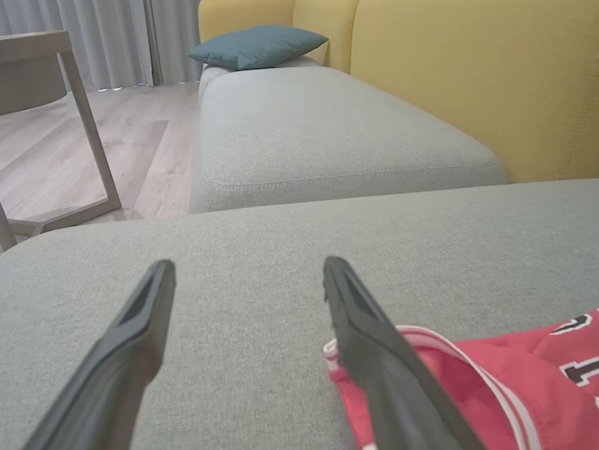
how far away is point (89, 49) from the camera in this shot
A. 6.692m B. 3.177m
B. 3.177m
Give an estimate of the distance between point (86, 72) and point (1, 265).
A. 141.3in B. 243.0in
A. 141.3in
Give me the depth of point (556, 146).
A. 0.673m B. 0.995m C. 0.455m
A. 0.673m
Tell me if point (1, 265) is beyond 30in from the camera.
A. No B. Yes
A. No
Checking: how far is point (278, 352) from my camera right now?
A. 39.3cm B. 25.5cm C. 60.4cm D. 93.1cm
B. 25.5cm
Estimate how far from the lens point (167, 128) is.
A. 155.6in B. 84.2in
B. 84.2in
